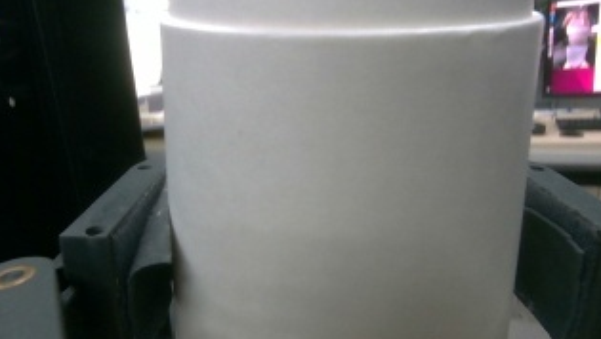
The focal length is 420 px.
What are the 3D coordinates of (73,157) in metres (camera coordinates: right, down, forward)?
(-0.741, -0.041, 1.336)

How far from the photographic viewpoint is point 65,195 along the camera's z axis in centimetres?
135.4

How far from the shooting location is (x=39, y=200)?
134.6 cm

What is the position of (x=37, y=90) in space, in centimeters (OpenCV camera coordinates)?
(-82.8, -24.9, 127.3)

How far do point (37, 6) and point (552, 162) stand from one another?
1454 mm

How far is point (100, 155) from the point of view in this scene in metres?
1.368

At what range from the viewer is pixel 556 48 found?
1540 mm

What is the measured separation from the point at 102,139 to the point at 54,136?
0.141 meters

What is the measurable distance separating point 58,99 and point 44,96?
42mm

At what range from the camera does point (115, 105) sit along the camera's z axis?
1313 millimetres

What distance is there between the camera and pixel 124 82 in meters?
1.286

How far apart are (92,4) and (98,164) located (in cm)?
51.4

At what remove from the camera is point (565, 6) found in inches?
58.62

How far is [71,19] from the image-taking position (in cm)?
127.0

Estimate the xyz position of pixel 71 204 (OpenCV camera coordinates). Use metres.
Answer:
(-0.755, 0.116, 1.357)

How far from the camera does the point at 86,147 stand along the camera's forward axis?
1.373 m
